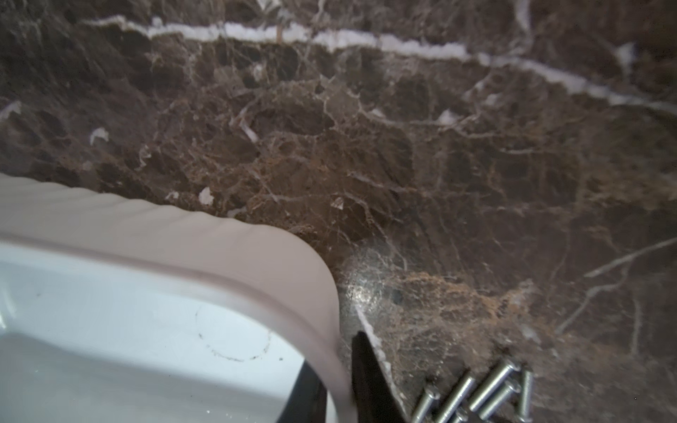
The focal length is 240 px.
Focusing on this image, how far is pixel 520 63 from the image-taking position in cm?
10.1

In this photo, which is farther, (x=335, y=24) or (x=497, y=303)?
(x=497, y=303)

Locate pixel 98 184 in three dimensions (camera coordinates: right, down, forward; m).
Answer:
(-0.130, -0.014, 0.130)

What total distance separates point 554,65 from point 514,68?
0.052 feet

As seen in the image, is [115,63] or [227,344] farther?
[227,344]

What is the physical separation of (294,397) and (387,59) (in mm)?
121

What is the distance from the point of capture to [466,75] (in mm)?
104

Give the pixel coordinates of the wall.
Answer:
[256, 264]

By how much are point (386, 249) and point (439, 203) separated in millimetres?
35

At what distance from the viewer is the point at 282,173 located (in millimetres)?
122

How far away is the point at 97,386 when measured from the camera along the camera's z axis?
0.150m

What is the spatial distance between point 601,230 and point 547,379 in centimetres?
9.0

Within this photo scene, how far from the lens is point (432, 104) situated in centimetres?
10.8

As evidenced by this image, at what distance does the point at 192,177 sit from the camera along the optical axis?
12.6 centimetres

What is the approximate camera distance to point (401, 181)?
0.118 metres

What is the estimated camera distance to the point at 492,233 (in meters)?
0.122

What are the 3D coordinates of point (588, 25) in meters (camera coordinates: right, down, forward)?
(0.102, -0.070, 0.095)
